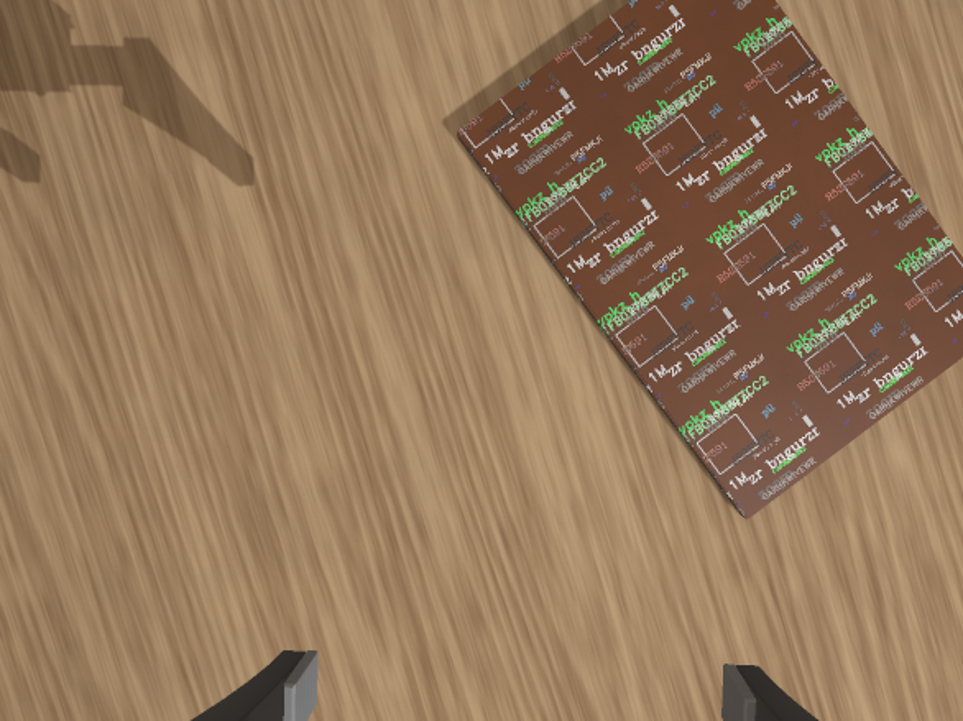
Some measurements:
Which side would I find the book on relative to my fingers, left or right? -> right
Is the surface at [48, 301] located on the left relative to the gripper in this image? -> Yes.
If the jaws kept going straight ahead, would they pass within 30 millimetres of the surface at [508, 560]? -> No.
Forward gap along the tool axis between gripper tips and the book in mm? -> 210
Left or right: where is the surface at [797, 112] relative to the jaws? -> right
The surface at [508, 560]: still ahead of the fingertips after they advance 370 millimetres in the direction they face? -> No.
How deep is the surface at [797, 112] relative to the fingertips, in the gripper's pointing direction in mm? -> 211
